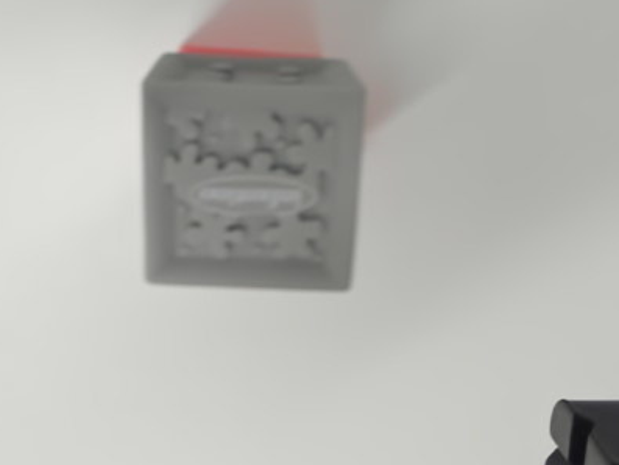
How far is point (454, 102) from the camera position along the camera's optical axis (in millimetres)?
301

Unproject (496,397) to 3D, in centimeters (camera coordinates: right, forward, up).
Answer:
(7.8, 34.4, -6.9)

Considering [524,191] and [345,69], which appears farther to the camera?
[524,191]

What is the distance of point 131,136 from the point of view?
0.298m

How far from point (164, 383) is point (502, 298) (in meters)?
0.145

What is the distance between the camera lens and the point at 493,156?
1.012 feet

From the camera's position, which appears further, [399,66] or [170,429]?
[170,429]

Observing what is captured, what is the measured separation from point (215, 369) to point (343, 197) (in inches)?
6.08

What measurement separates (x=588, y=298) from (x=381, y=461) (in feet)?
0.365

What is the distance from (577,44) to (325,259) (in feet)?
0.489

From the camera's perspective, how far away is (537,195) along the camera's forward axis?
0.314 metres

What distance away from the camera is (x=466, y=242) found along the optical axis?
1.048ft

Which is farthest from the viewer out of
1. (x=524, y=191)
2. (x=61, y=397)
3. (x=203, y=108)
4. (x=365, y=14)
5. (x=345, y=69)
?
(x=61, y=397)

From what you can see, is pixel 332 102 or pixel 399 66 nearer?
pixel 332 102

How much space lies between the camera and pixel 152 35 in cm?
28.6

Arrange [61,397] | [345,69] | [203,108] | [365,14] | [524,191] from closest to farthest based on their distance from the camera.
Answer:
1. [203,108]
2. [345,69]
3. [365,14]
4. [524,191]
5. [61,397]

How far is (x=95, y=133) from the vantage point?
0.297 m

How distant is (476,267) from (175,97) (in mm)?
172

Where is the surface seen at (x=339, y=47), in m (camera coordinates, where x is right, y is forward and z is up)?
(0.011, 0.292, 0.068)

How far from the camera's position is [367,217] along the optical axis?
314mm

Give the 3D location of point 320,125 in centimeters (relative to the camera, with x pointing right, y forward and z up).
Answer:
(0.3, 19.6, 2.7)

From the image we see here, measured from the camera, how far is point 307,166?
0.653ft

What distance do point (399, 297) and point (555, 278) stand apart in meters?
0.062
